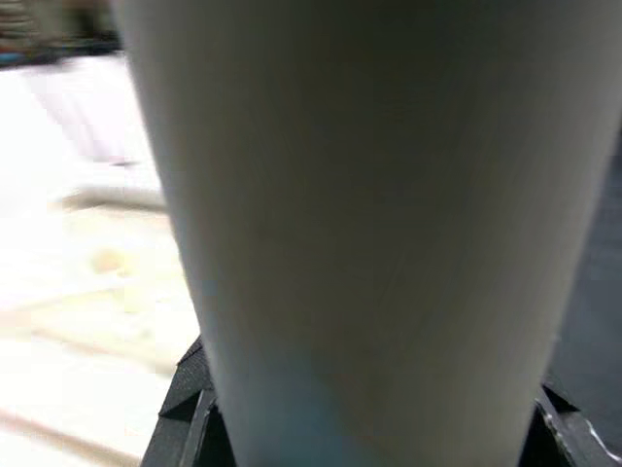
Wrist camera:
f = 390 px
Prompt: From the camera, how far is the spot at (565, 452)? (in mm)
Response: About 63 mm

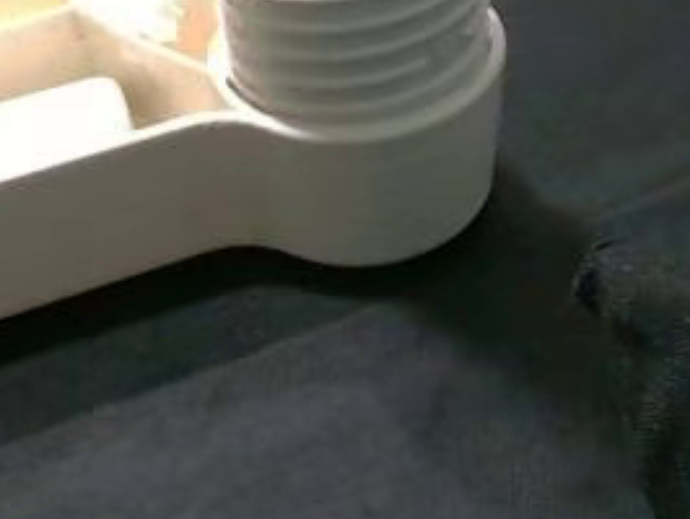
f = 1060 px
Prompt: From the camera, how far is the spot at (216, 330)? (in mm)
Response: About 189 mm

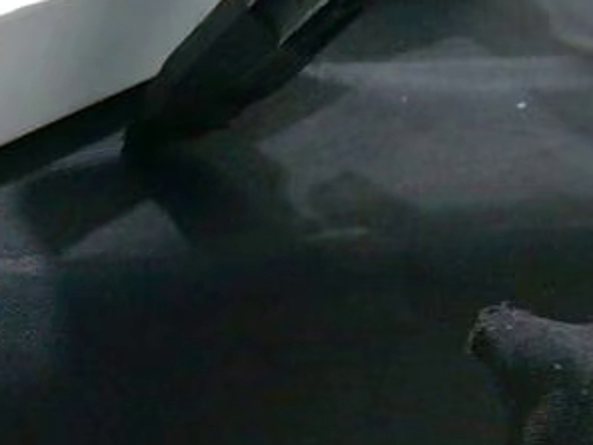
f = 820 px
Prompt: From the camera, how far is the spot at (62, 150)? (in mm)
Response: About 193 mm

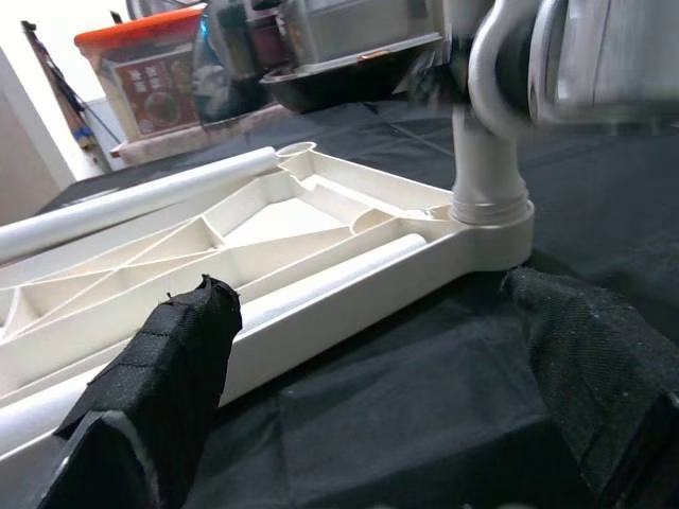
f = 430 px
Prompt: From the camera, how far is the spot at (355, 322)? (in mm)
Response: About 233 mm

